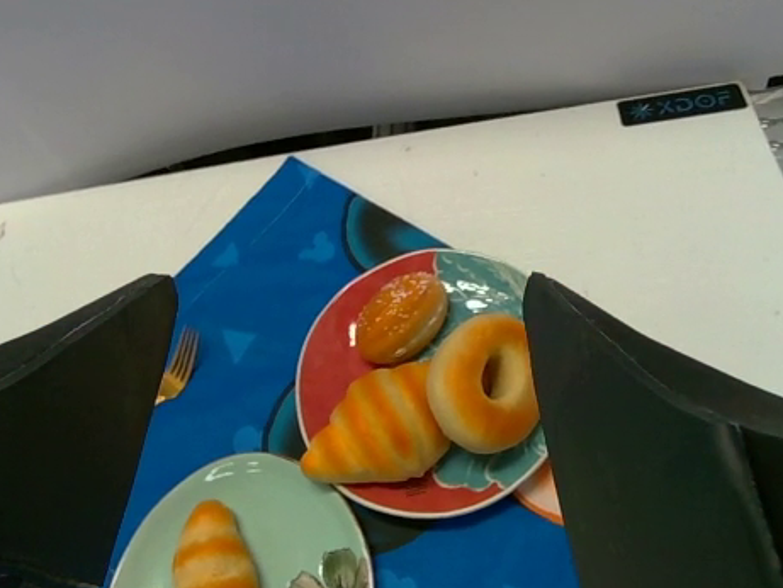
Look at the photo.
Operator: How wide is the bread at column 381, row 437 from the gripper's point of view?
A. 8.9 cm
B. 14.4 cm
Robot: A.
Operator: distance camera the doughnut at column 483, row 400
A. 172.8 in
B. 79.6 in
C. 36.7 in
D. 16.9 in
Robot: D.
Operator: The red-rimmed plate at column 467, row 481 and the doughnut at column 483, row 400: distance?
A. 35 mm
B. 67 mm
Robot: B.
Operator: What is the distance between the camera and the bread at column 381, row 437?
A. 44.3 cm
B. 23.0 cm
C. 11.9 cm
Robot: A.
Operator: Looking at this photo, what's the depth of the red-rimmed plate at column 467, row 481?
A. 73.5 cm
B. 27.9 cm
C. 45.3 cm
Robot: C.
